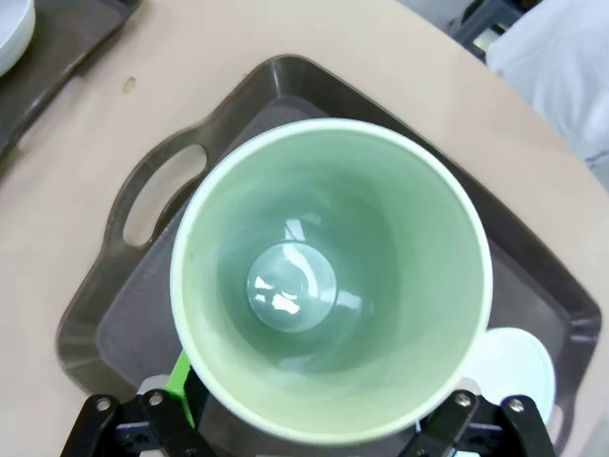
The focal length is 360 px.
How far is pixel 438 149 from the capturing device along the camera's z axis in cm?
25.9

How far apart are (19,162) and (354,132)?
0.298 metres

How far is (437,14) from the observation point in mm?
1343

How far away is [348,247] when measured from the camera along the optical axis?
170mm

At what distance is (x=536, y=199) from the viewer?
29.2 cm

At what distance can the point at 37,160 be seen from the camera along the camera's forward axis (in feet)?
0.787

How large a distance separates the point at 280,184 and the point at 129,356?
0.187 m

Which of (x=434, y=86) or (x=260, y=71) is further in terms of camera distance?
(x=434, y=86)

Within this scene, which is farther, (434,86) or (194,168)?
(434,86)

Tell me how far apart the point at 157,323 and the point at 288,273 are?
0.330 feet

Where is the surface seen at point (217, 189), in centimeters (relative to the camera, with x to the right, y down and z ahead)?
(-2.2, -1.0, 9.0)

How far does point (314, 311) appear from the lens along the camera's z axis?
0.218 m

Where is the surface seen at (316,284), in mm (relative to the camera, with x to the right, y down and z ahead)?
(7, 35, 220)

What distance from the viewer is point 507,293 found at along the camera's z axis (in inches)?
10.58

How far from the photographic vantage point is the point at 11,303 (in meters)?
0.218

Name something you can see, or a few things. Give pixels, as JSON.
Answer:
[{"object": "green cup", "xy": [330, 277]}]

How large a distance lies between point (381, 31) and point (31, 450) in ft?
1.633

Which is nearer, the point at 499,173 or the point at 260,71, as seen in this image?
the point at 260,71
